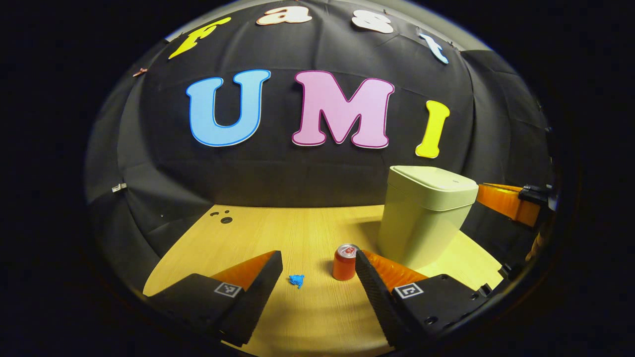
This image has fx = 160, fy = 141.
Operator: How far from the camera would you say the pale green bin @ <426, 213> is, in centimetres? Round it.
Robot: 24 centimetres.
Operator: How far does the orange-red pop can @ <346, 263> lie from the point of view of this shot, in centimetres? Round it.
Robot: 30 centimetres.
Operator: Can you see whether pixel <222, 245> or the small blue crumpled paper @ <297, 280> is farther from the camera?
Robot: Pixel <222, 245>.
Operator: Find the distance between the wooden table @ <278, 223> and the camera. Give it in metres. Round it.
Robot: 0.58 metres.
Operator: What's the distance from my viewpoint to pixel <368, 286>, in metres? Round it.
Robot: 0.10 metres.
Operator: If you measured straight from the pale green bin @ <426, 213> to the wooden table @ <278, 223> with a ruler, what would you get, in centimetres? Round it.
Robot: 50 centimetres.
